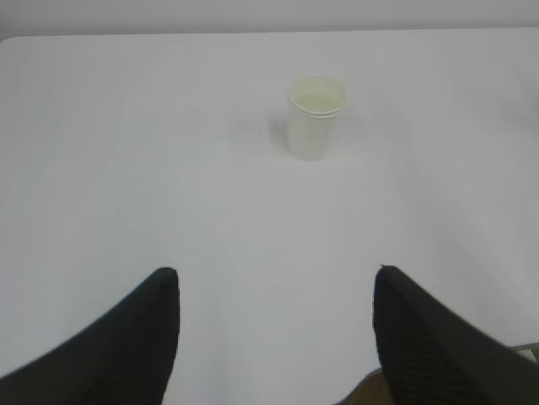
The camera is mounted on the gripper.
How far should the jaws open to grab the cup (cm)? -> Probably around 5.4 centimetres.
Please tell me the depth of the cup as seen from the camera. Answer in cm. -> I'd say 51.6 centimetres.
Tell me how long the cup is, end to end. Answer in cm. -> 10.5 centimetres or so.
